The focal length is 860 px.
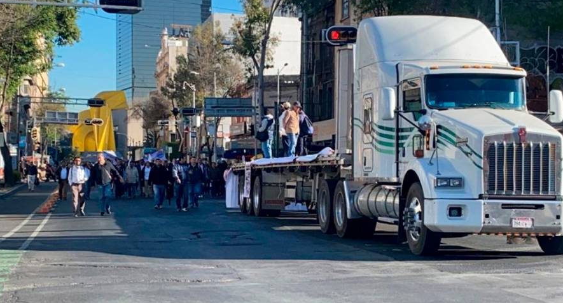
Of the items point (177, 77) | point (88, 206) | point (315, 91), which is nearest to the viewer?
point (88, 206)

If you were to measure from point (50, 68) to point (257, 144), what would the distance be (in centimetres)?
1213

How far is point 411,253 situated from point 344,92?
4.27 meters

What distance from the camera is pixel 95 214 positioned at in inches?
991

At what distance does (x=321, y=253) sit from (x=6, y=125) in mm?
60125

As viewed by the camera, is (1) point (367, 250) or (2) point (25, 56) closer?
(1) point (367, 250)

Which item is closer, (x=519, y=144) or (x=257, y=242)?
(x=519, y=144)

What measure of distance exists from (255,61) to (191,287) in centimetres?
3545

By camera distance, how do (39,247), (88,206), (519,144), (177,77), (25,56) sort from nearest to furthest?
(519,144) → (39,247) → (88,206) → (25,56) → (177,77)

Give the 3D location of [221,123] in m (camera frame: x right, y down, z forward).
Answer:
(-5.59, -2.62, 79.20)

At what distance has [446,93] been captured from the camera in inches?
542

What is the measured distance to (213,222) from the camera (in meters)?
21.5

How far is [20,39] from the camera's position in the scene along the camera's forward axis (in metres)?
39.2

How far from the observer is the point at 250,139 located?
56.7m

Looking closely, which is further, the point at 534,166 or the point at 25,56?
the point at 25,56

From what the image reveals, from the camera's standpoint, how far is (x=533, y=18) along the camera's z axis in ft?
89.8

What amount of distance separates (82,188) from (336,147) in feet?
32.7

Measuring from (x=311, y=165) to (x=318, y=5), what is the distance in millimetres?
18191

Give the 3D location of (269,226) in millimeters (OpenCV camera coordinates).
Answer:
(-280, 1748, 19843)

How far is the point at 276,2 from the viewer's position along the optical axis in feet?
139

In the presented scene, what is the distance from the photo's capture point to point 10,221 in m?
23.1

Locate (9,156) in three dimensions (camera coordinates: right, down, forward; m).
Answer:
(-16.24, 0.28, 51.05)

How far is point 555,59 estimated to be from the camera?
95.5 feet
